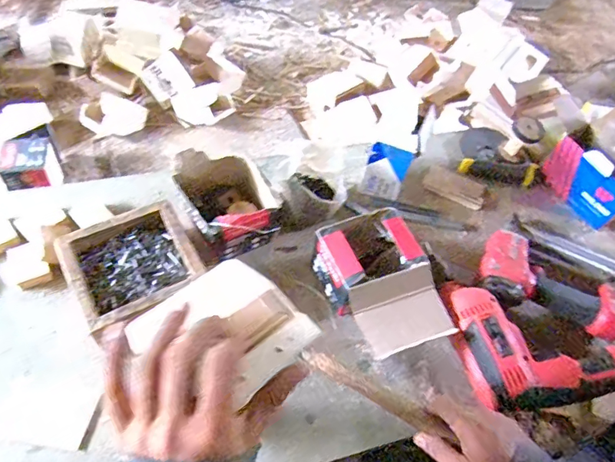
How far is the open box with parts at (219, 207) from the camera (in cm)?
65.2
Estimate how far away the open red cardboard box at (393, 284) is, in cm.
60.0
